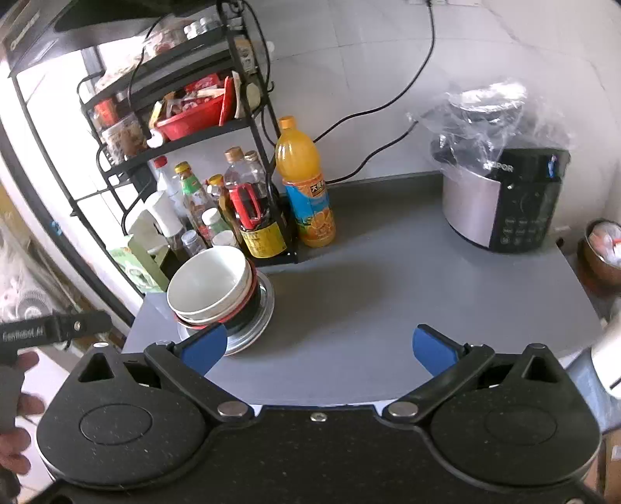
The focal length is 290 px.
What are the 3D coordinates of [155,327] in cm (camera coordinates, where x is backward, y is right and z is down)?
(-57.7, -38.1, 16.5)

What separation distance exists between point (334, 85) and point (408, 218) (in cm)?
35.3

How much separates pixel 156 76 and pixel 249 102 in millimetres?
291

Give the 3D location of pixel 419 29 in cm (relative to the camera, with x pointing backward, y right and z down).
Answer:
(-44.3, 21.6, -48.7)

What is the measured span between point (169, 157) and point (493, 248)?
81.3 cm

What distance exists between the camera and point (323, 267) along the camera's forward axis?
60.5 centimetres

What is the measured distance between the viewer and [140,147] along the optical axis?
56.5 centimetres

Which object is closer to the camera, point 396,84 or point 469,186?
point 469,186

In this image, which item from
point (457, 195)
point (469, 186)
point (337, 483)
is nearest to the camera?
point (337, 483)

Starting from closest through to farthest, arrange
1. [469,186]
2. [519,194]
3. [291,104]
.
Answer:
[519,194]
[469,186]
[291,104]

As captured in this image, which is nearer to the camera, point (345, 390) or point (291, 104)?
point (345, 390)

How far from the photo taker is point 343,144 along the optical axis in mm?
658

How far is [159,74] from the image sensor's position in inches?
19.63

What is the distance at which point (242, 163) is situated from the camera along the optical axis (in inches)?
20.53

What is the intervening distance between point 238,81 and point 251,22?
0.193 m

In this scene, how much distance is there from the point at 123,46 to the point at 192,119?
31.9 centimetres

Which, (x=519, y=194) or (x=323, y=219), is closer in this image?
(x=519, y=194)

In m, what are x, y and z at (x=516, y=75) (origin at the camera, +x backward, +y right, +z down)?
(-0.471, 0.485, -0.444)

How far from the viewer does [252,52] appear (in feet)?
1.577

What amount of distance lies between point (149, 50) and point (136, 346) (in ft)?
2.106

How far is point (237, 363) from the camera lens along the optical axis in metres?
0.476

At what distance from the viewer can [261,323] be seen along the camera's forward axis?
47.1cm

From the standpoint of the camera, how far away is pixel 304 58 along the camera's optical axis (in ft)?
1.690
